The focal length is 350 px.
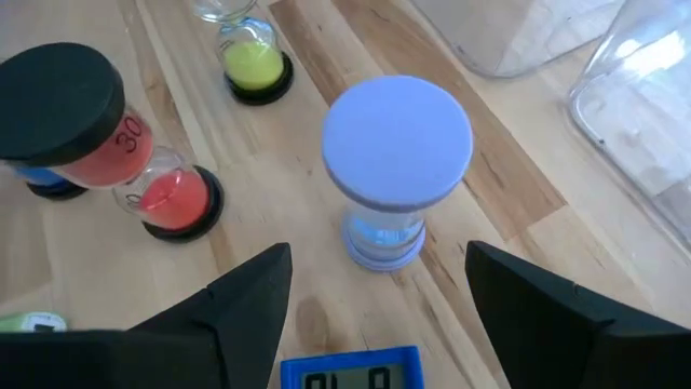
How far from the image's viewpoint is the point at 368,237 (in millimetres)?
152

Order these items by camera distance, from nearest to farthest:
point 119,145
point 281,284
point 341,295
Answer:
point 281,284 → point 119,145 → point 341,295

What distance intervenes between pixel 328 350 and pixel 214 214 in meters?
0.096

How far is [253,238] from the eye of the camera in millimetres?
194

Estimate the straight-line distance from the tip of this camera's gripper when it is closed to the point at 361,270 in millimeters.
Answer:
78

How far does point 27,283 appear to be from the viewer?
0.190 metres

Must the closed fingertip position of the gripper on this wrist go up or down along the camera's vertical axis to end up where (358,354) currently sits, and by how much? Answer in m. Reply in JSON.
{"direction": "down", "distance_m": 0.055}

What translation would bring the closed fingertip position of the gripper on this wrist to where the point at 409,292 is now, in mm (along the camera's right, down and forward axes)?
(19, 32, 70)

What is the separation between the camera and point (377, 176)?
0.098m

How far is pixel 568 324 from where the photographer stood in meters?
0.064

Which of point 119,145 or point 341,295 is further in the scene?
point 341,295

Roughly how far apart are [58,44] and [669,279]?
11.23 inches

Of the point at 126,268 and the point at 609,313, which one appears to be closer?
the point at 609,313

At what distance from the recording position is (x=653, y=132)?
0.207 meters

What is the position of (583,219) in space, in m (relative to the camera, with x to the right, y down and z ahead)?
(0.126, 0.014, 0.189)

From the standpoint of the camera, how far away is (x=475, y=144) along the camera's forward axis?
210mm

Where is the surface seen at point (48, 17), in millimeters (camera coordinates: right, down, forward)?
(-237, -137, 269)

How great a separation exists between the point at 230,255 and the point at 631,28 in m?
0.296

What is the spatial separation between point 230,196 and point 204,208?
1.7 centimetres

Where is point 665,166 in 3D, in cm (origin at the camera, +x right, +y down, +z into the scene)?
(17.9, -1.6, 19.8)

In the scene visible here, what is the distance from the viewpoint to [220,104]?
23.0 cm

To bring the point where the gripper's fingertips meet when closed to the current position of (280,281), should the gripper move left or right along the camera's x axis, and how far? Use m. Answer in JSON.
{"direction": "left", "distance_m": 0.029}

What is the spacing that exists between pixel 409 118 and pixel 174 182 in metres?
0.124

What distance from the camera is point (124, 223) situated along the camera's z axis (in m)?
0.201

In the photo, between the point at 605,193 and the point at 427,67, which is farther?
the point at 427,67

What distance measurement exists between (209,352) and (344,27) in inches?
9.59

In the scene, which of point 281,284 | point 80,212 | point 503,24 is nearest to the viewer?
point 281,284
